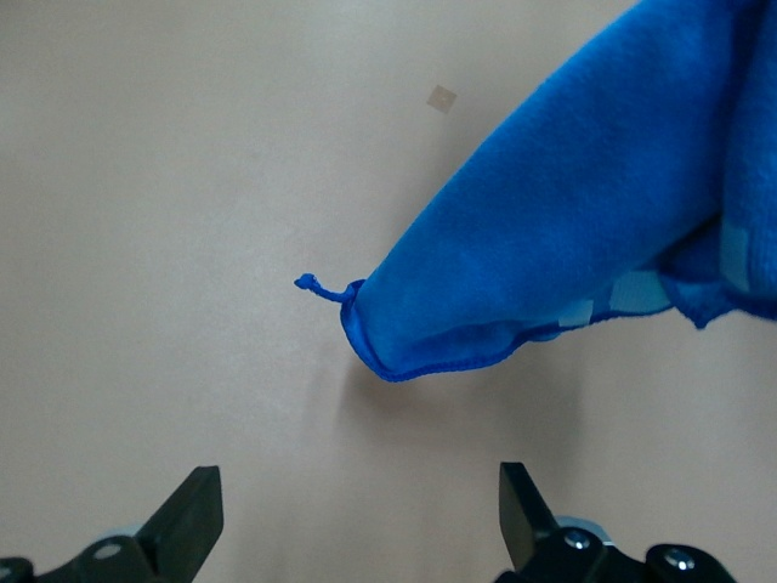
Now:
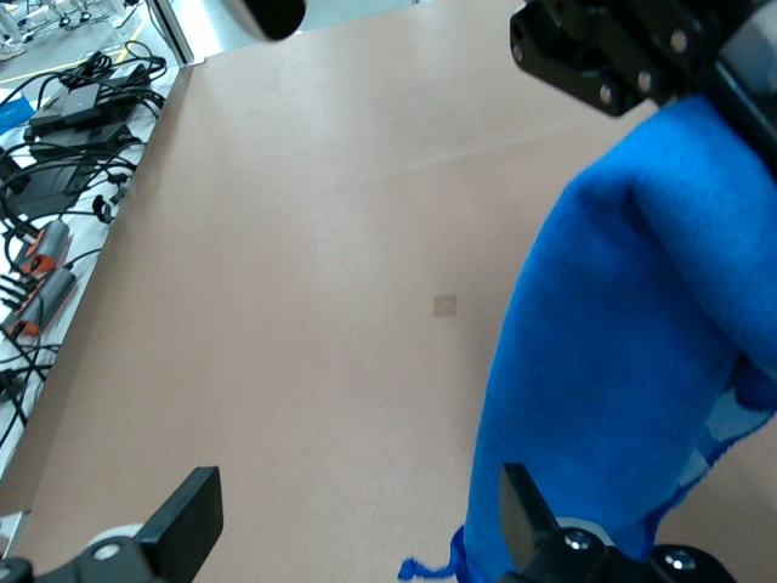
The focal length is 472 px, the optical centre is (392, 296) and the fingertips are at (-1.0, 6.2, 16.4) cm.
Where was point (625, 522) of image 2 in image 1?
[513, 316]
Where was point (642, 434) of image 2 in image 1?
[584, 246]
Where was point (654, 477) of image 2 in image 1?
[563, 291]
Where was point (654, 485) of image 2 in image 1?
[558, 297]
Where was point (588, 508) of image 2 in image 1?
[495, 289]
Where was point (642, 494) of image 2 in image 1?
[545, 299]
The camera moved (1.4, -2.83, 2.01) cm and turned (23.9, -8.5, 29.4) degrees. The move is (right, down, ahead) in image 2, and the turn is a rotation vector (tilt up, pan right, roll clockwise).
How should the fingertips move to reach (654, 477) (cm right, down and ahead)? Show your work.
Match in image 1: (563, 291)
Lens distortion: small
With the camera's turn undone = (563, 291) rotated by (-23.9, 8.5, -29.4) degrees = (680, 379)
Parallax in y = 379 - 477 = -98 px
Pixels from centre = 379 - 296 = 83 px
Depth = (focal length * move down - pixels from centre * move ahead) / parallax = (472 * (-2.83) - 83 * 2.01) / (-98) = (-1335.76 - 166.83) / (-98) = -1502.59 / (-98) = 15.3 cm
Right of the camera ~ 8.6 cm
Down from the camera ~ 6.0 cm
Offset = (right, down, depth) - fingertips = (8.6, 6.0, 15.3) - (-1.0, 6.2, 16.4) = (9.6, -0.2, -1.1) cm
Between the fingers? no
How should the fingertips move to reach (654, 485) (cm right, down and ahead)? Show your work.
Match in image 1: (558, 297)
Lens distortion: small
With the camera's turn undone = (558, 297) rotated by (-23.9, 8.5, -29.4) degrees = (680, 388)
Parallax in y = 388 - 485 = -97 px
Pixels from centre = 388 - 296 = 92 px
Depth = (focal length * move down - pixels from centre * move ahead) / parallax = (472 * (-2.83) - 92 * 2.01) / (-97) = (-1335.76 - 184.92) / (-97) = -1520.68 / (-97) = 15.7 cm
Right of the camera = (x - centre x) * depth / focal length = (654 - 392) * 15.7 / 472 = 8.7 cm
Down from the camera = (y - centre y) * depth / focal length = (485 - 296) * 15.7 / 472 = 6.3 cm
Offset = (right, down, depth) - fingertips = (8.7, 6.3, 15.7) - (-1.0, 6.2, 16.4) = (9.7, 0.1, -0.7) cm
Between the fingers? no
